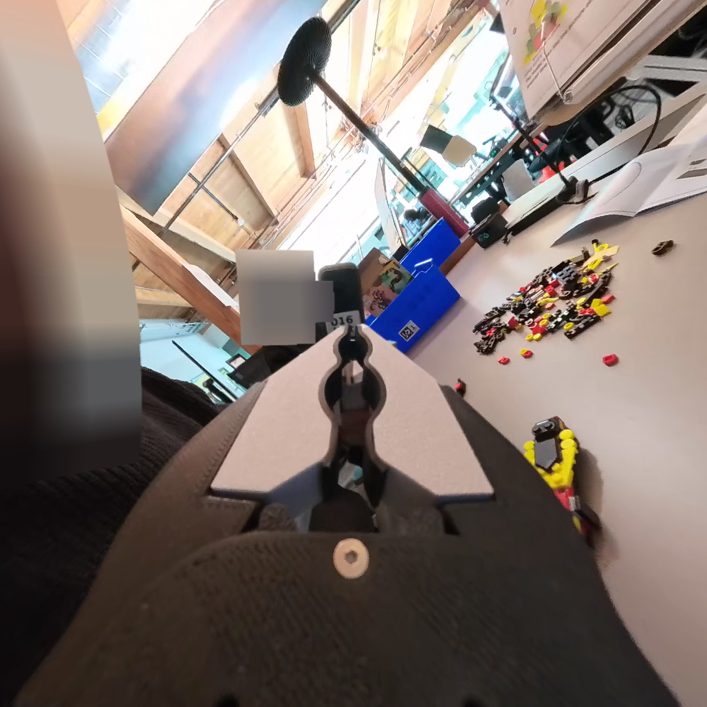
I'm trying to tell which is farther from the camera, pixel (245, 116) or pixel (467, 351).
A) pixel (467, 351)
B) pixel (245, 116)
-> B) pixel (245, 116)
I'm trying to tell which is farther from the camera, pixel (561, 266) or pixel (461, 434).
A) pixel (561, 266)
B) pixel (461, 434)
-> A) pixel (561, 266)
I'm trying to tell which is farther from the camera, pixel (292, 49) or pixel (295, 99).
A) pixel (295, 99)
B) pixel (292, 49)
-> A) pixel (295, 99)
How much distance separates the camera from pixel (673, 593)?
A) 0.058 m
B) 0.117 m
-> B) 0.117 m
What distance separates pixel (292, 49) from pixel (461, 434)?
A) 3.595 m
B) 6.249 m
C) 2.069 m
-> C) 2.069 m
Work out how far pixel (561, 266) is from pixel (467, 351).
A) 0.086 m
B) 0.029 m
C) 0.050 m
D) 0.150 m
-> D) 0.150 m
